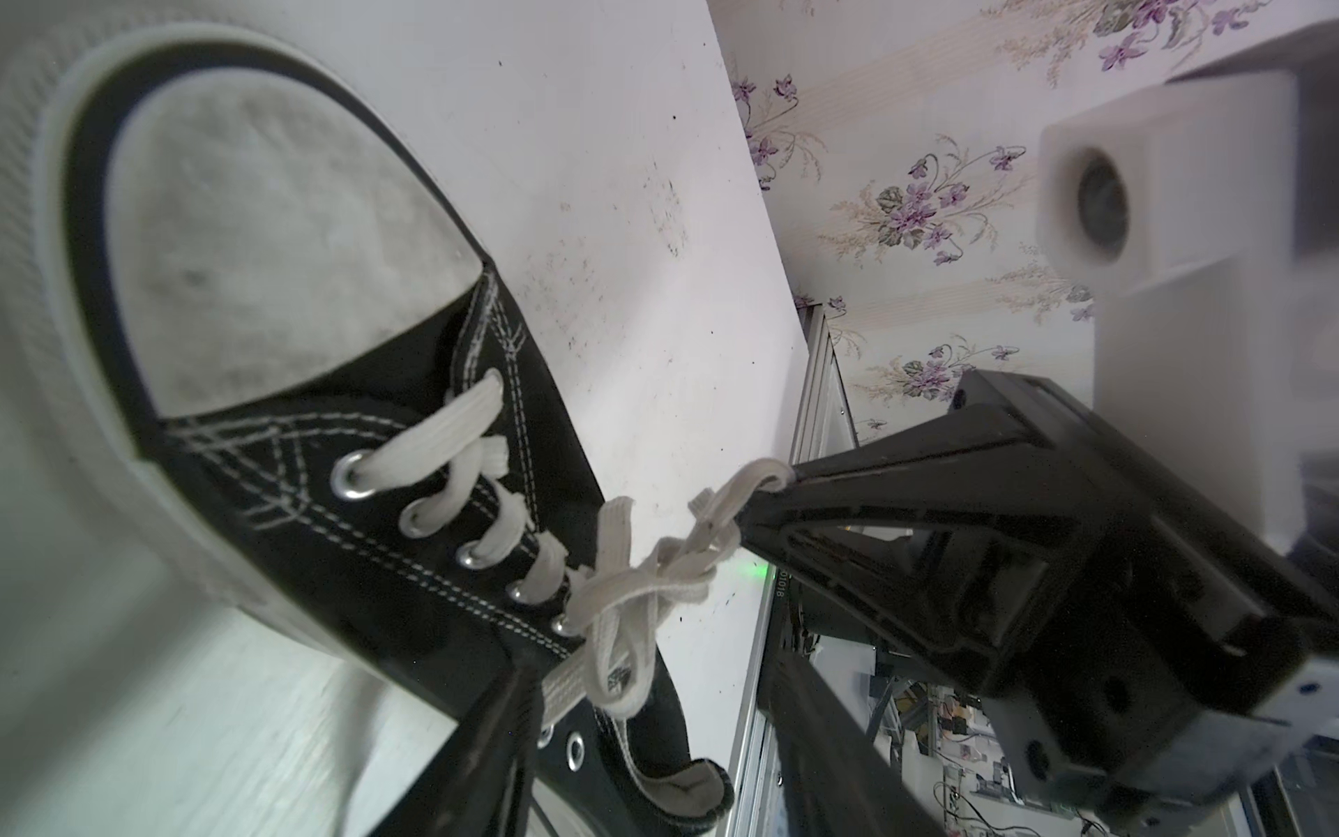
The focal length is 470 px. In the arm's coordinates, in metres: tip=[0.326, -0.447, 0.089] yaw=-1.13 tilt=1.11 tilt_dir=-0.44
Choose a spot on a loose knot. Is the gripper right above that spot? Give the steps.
Loose knot: at (637, 586)
Where the gripper would land: (582, 657)
Error right in the picture ≈ 0.008 m
Error up in the picture ≈ 0.014 m
Picture right, in the arm's axes = (cos(yaw), sin(yaw)) = (cos(-1.13), sin(-1.13)) = (0.427, -0.904)
Picture up, in the arm's axes = (-sin(yaw), cos(yaw)) = (0.904, 0.427)
Move = error right * picture right + error up * picture up = 0.008 * (0.427, -0.904) + 0.014 * (0.904, 0.427) = (0.016, -0.001) m
New position = tip + move = (0.326, -0.447) + (0.016, -0.001) = (0.342, -0.448) m
Length of the move = sqrt(0.016^2 + (-0.001)^2) = 0.016 m
Lined up (within 0.02 m)? 0.016 < 0.02, so yes
